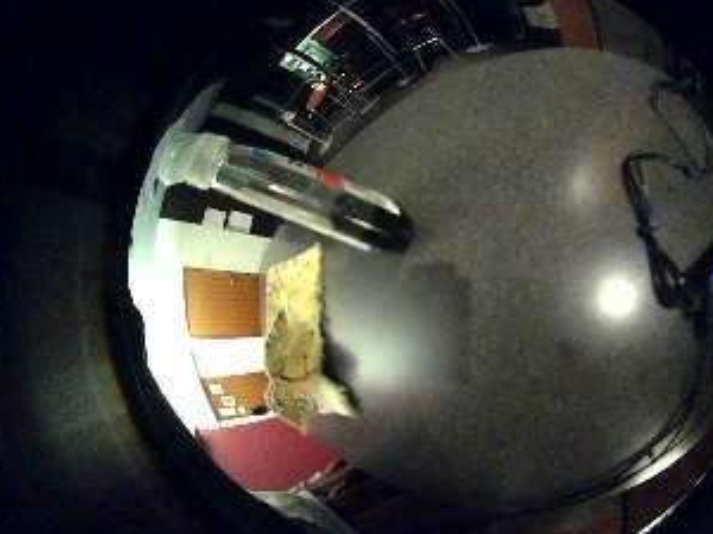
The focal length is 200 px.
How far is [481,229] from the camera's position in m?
0.15

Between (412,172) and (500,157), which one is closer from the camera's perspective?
(500,157)

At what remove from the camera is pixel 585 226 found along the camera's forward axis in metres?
0.07

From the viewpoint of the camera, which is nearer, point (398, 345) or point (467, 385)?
point (467, 385)

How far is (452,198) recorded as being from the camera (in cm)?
17.2

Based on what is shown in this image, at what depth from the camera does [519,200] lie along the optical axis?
4.66 inches

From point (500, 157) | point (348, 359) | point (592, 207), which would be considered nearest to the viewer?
point (592, 207)

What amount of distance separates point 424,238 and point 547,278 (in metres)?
0.13

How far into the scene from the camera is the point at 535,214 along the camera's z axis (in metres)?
0.11

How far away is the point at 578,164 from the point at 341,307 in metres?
0.35

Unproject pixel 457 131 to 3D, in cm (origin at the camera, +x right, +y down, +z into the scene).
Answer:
(10.4, -16.4, 17.2)

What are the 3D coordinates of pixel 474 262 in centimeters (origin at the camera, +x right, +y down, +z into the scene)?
(10.4, -0.4, 15.1)

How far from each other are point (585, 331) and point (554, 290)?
0.153 feet

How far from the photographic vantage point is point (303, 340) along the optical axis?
33.1 centimetres

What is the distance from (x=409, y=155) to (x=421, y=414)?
1.094 feet

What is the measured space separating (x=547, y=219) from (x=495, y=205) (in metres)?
0.05

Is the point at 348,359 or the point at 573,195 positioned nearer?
the point at 573,195

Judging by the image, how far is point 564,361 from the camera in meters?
0.08

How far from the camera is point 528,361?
102 millimetres

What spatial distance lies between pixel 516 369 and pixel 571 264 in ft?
0.34

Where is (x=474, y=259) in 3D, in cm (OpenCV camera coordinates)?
(10.4, -0.6, 15.1)

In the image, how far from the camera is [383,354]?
231 millimetres

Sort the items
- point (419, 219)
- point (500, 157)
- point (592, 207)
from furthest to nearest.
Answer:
point (419, 219)
point (500, 157)
point (592, 207)
